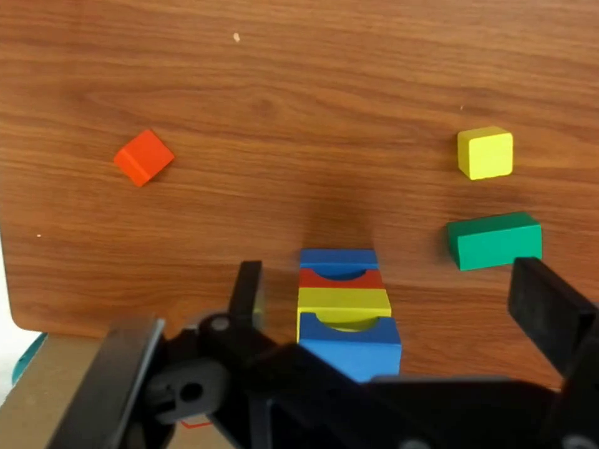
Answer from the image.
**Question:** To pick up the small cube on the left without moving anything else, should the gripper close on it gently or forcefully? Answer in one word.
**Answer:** Gently

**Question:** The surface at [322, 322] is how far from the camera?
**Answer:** 29.2 cm

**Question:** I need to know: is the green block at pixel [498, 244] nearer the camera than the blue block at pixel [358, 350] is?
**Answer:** No

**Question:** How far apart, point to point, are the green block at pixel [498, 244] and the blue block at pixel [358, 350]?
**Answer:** 14.3 cm

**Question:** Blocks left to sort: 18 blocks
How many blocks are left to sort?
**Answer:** There are 18 blocks left to sort.

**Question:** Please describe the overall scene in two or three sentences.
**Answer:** A dark gripper is positioned over a wood-grain tabletop with colourful blocks on it. A red cube sits on the left, a yellow cube and a longer green block are on the right, and a group of blue, red and yellow blocks with curved cut-outs is near the bottom centre. A cardboard-coloured area is visible at the lower left.

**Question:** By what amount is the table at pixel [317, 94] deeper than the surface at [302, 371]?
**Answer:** 24.0 cm

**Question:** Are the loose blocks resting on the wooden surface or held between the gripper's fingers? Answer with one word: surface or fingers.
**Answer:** Surface

